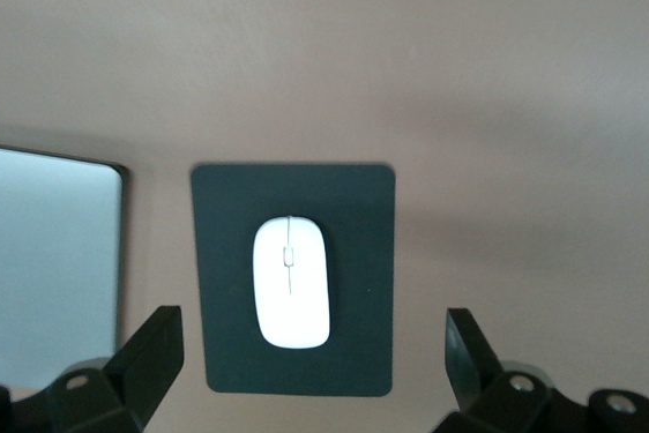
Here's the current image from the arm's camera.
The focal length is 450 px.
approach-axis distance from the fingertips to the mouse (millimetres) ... 182
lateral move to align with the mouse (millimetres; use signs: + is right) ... -30
